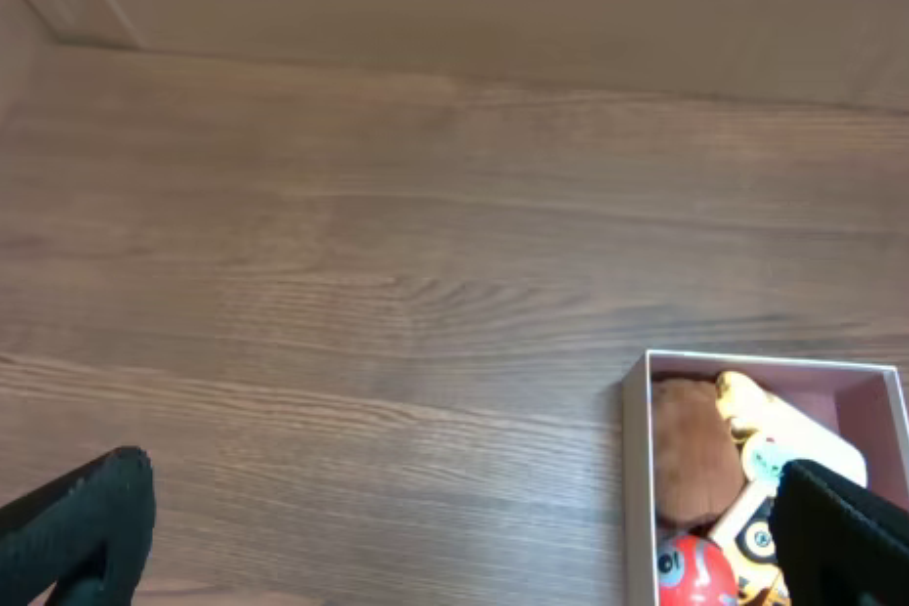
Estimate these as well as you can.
> Would the red ball survive a crop that discards the left half of the image?
[A] no
[B] yes
B
> Using the usual image convention with the origin at the top-left corner, which has a smaller row index: the red ball or the brown plush toy?
[A] the red ball
[B] the brown plush toy
B
> Which side of the brown plush toy would you tap to send it toward the middle of the picture, left or right?
[A] right
[B] left
A
> If the image is read out row by row starting from the top, is the red ball reached before the brown plush toy?
[A] yes
[B] no
B
